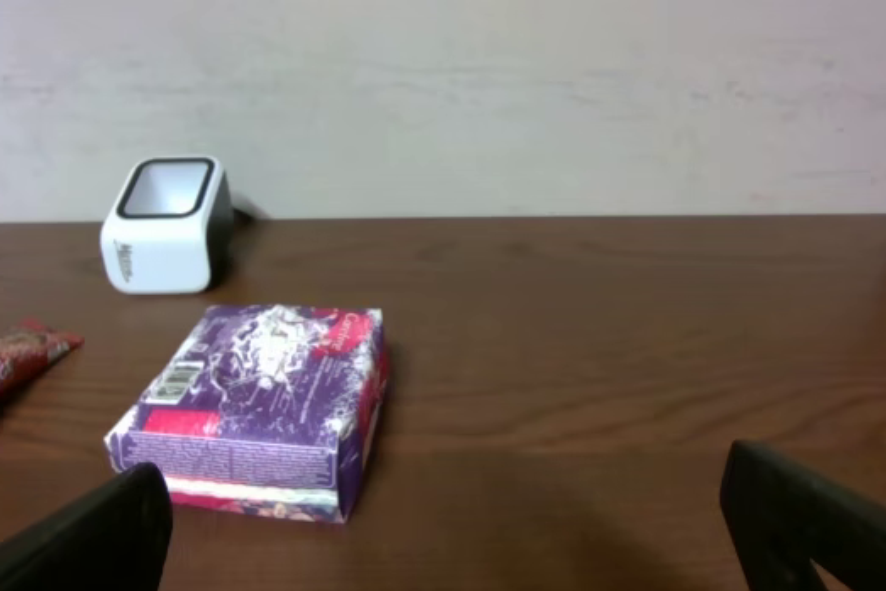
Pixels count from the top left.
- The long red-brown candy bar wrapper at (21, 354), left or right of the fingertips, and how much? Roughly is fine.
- Close to 27 cm left.
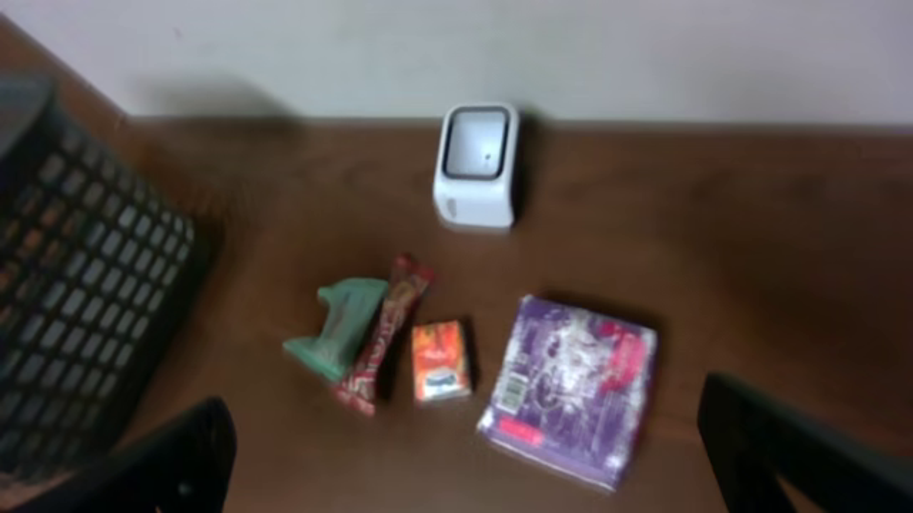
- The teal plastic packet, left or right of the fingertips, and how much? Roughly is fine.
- Close to 13 cm left.
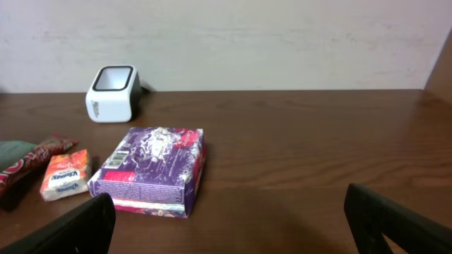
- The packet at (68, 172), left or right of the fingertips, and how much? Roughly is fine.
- Close to 21 cm left.
